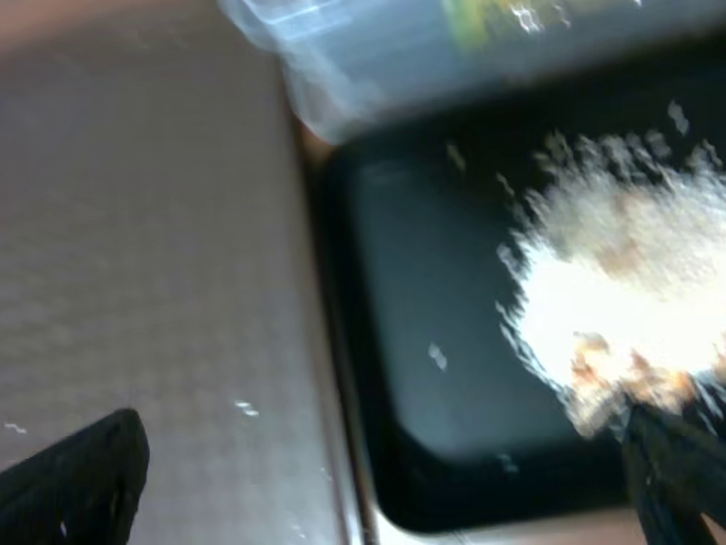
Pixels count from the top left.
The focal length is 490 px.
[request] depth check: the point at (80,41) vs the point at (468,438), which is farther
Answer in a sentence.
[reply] That would be the point at (80,41).
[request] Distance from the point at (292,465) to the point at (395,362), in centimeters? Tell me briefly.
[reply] Looks like 7.9 centimeters.
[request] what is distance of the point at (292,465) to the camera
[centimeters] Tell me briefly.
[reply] 26.3 centimeters.
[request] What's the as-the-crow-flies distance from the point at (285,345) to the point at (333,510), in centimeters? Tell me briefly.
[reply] ~9.0 centimeters
